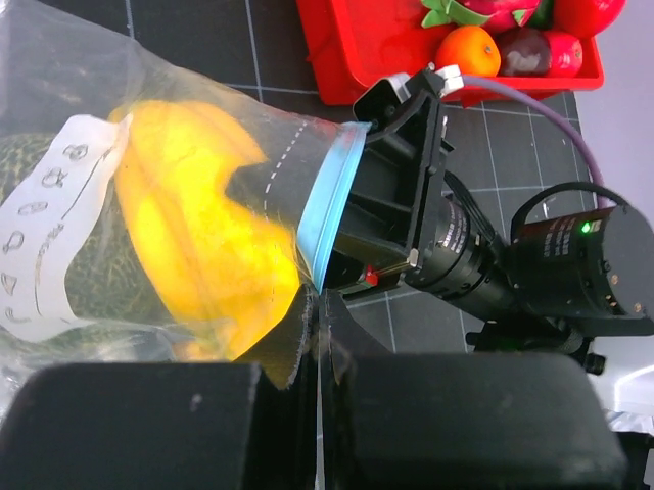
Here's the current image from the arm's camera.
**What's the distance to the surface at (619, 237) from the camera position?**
Roughly 187 millimeters.

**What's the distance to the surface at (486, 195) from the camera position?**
Roughly 516 millimeters.

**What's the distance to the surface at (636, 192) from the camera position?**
Roughly 641 millimeters.

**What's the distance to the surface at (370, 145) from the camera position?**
Roughly 192 millimeters.

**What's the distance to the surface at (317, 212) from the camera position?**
Roughly 154 millimeters.

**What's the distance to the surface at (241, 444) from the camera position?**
Roughly 31 millimeters.

